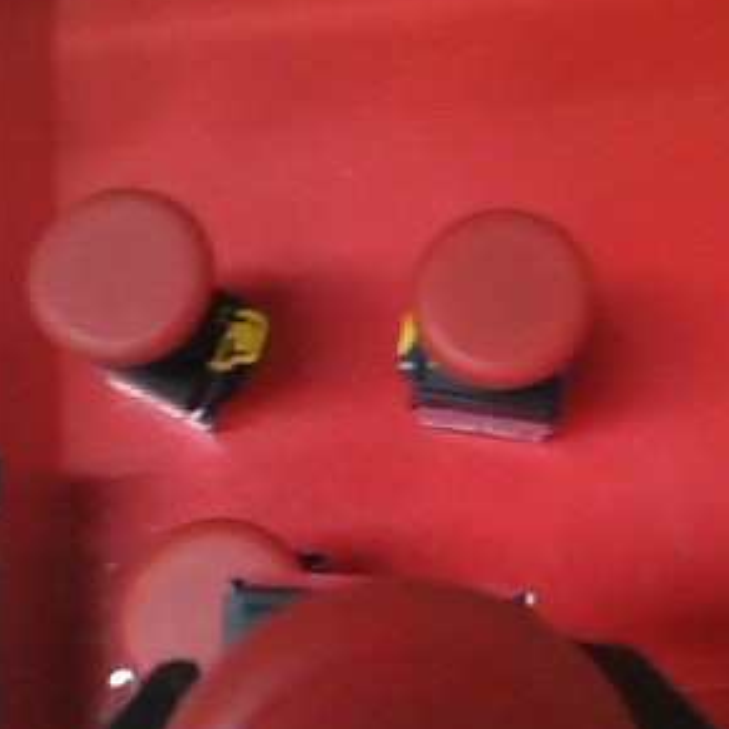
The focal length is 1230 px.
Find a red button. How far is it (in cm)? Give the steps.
Pixel: (121, 272)
Opposite edges: (39, 249), (206, 304)
Size in pixels = sqrt((206 - 39)^2 + (304 - 249)^2) = 176 px
Real size: about 3.6 cm
Depth = focal length * real size / size in pixels = 1230 * 3.6 / 176 = 25.2 cm
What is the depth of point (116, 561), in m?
0.32
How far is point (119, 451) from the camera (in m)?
0.32
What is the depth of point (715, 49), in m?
0.34
